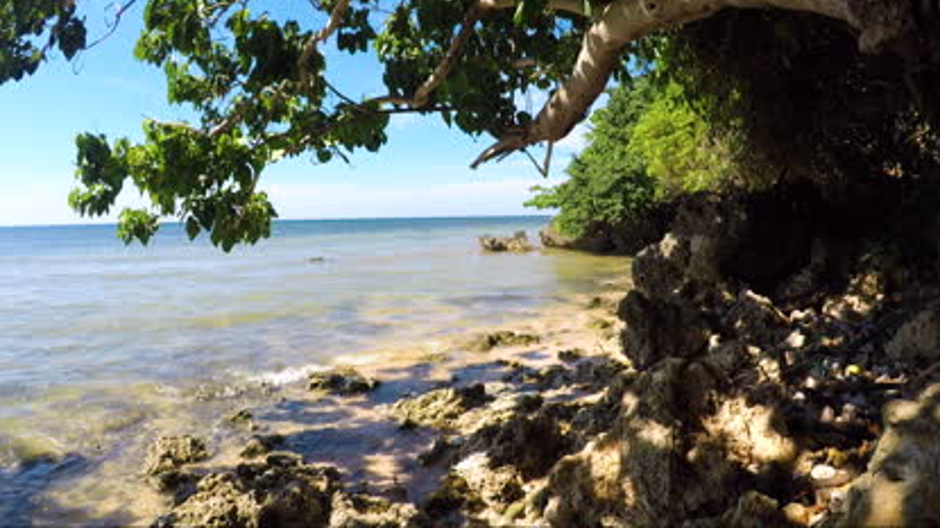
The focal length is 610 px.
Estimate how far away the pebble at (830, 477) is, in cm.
320.5
